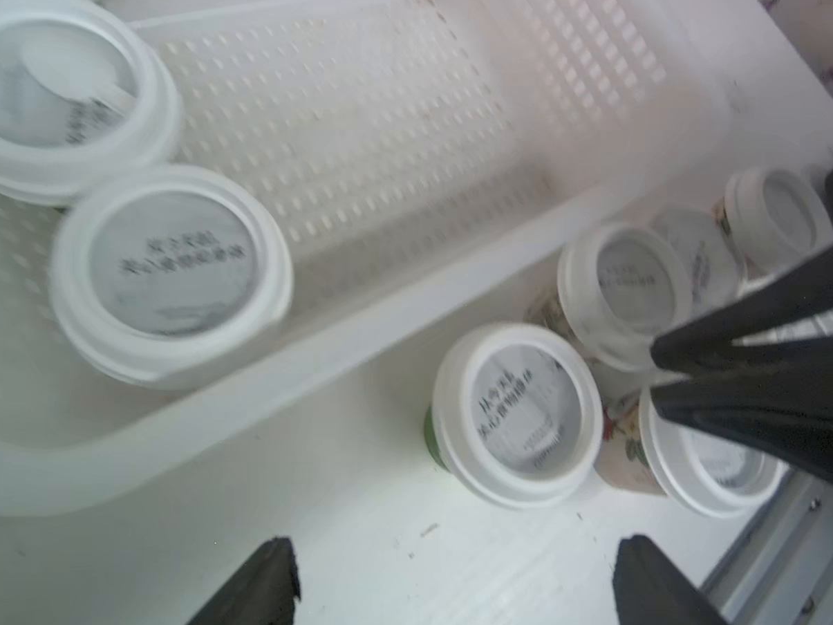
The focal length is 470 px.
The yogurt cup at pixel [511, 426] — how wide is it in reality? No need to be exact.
7 cm.

